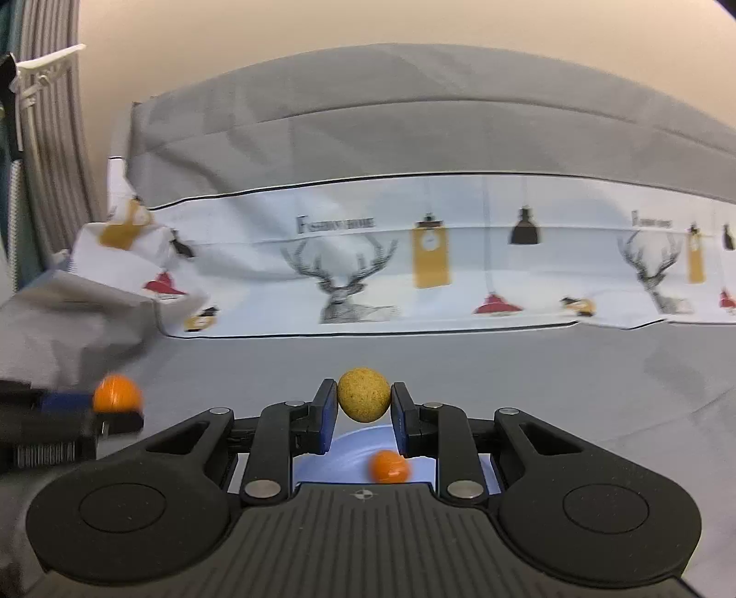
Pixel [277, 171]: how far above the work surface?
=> It's 20.6 cm up.
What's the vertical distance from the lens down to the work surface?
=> The camera is at 30.3 cm.
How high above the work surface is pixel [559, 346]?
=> Its height is 0.0 cm.
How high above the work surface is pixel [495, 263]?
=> Its height is 3.7 cm.
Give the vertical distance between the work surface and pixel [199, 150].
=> It's 26.8 cm up.
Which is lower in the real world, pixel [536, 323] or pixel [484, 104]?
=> Pixel [536, 323] is lower.
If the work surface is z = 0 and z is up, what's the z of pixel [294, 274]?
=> Its height is 3.1 cm.
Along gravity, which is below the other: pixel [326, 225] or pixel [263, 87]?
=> Pixel [326, 225] is lower.
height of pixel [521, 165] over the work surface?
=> Its height is 20.5 cm.
